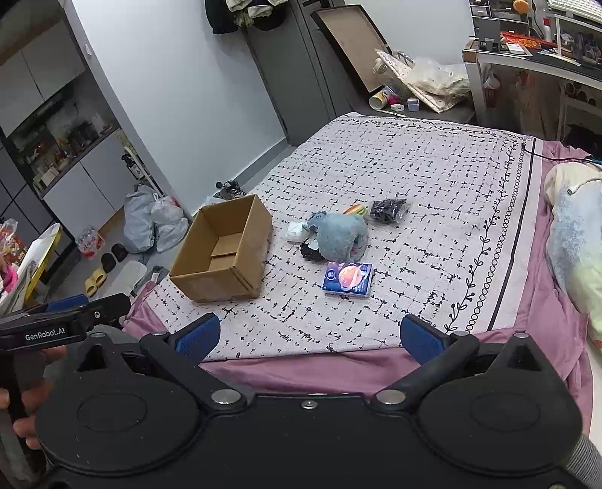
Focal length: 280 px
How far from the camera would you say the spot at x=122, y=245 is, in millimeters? 1767
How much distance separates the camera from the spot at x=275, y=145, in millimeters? 1855
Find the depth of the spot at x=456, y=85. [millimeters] 724
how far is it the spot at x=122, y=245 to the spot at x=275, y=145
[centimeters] 135.1
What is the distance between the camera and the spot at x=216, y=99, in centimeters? 141.6
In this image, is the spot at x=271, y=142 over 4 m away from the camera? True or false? false
